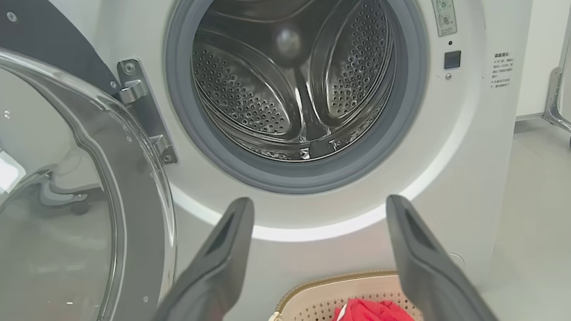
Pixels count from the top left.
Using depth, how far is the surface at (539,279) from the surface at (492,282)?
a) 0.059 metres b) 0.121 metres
b)
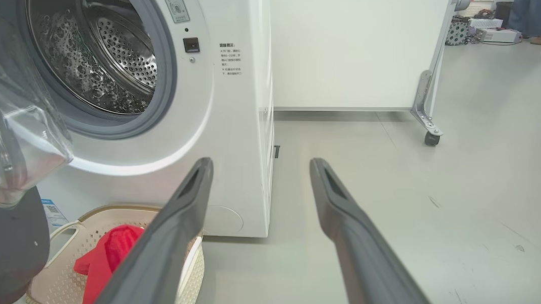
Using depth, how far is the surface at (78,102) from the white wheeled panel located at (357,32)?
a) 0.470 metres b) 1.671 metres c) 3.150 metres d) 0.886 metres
d)
